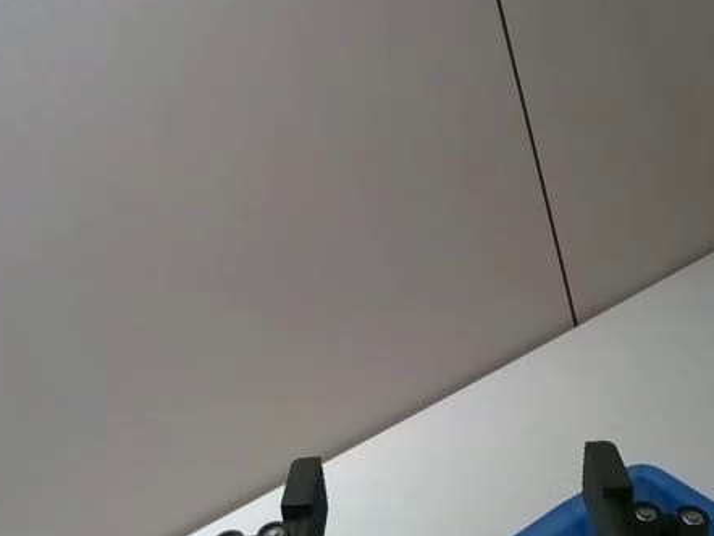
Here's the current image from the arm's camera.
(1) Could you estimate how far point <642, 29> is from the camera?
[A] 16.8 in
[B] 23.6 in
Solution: B
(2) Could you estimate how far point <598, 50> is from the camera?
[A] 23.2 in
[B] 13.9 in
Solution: A
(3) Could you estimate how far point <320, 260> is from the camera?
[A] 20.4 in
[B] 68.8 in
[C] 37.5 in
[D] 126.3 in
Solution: A
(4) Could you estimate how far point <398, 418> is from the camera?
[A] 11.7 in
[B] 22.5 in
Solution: B
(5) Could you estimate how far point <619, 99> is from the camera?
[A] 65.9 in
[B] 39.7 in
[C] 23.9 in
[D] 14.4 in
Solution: C
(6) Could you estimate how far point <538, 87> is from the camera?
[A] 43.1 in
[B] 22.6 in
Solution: B
